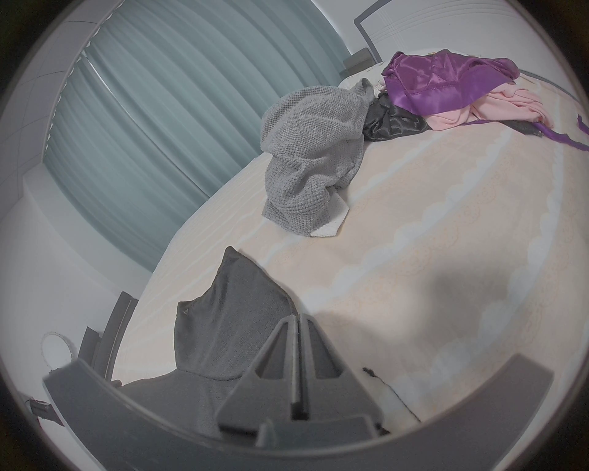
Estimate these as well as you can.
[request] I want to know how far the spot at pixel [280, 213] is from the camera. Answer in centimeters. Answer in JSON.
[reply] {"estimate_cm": 17.3}
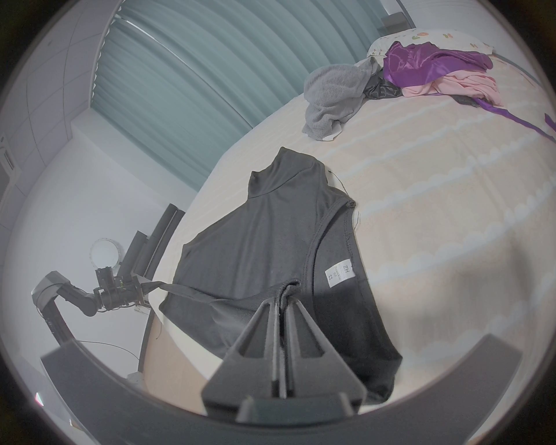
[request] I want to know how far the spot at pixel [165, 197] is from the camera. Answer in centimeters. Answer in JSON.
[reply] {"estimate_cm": 204.2}
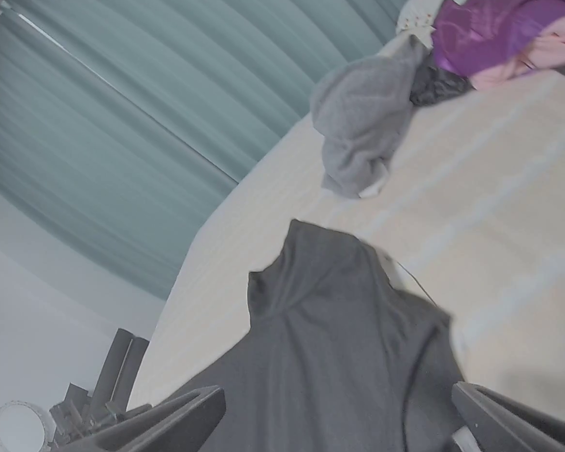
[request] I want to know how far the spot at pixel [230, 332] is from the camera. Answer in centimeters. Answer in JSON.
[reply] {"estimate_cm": 38.8}
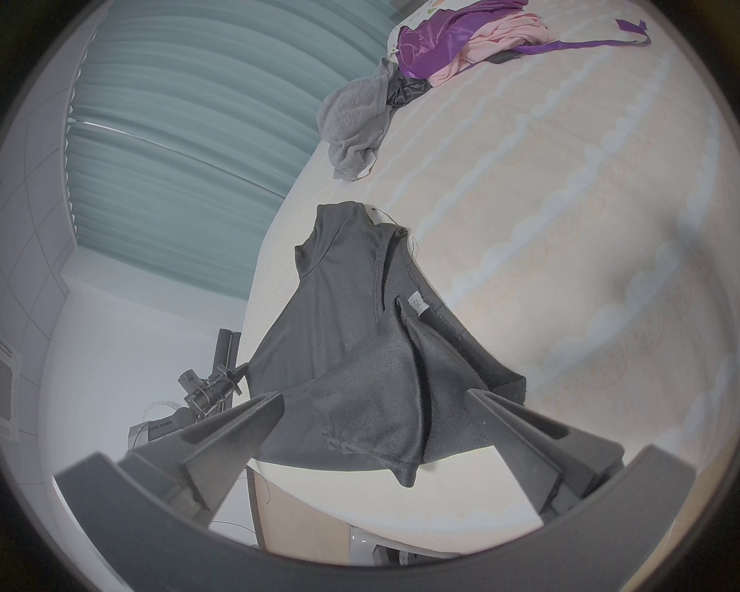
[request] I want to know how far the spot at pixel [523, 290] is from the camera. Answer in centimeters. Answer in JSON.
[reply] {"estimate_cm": 10.6}
